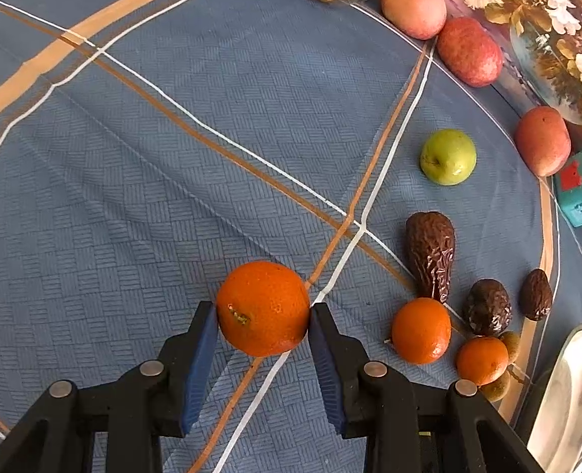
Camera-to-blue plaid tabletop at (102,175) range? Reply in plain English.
The depth is 133 millimeters.
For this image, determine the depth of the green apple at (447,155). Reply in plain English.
That's 181 millimeters.
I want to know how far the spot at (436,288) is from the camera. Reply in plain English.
The camera is 164 millimeters from the spot at (436,288).
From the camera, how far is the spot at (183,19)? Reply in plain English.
Close to 176 millimeters.
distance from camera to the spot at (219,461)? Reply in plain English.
116 millimeters from the camera.
